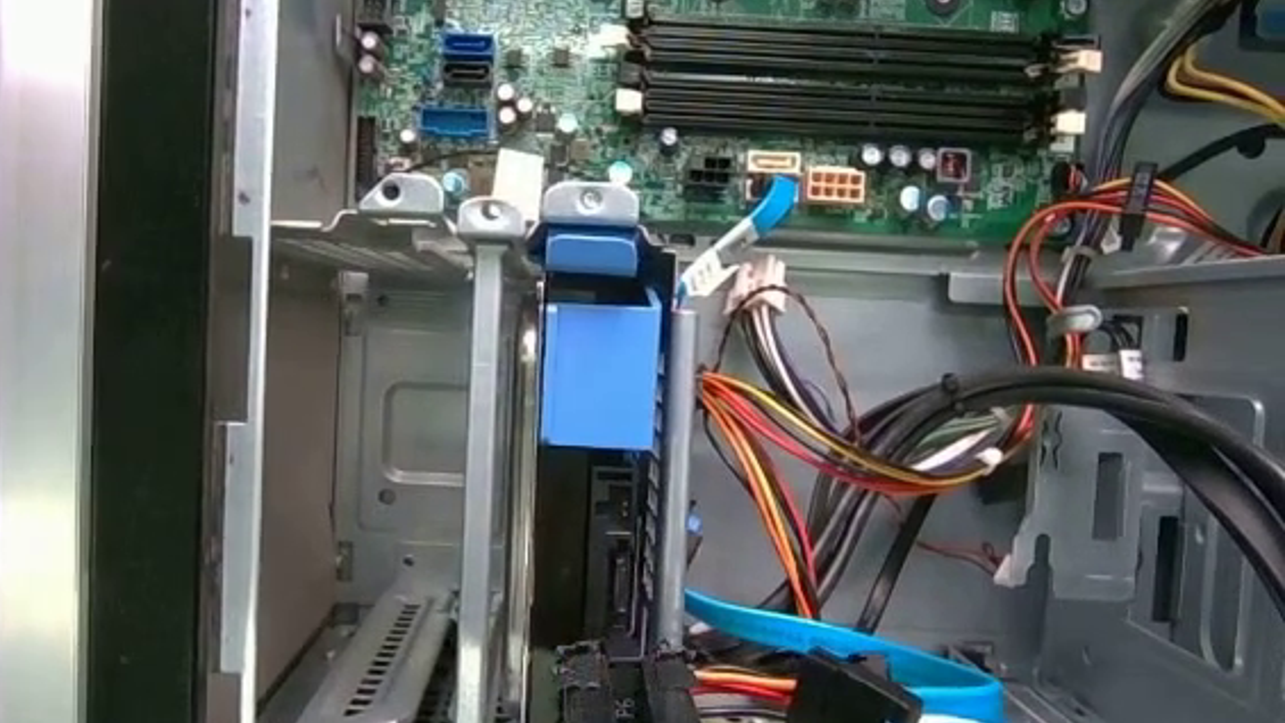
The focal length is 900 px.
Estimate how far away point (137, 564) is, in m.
0.152
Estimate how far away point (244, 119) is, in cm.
15.5
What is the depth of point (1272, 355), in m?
0.219
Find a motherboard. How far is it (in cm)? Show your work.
Position in the image: (681, 3)
Edge pixels: (361, 5), (1088, 31)
Size in the image = sqrt((1088 - 361)^2 + (31 - 5)^2) = 727 px
Actual size: about 24.5 cm
Distance = focal length * actual size / size in the image = 900 * 24.5 / 727 = 30.3 cm
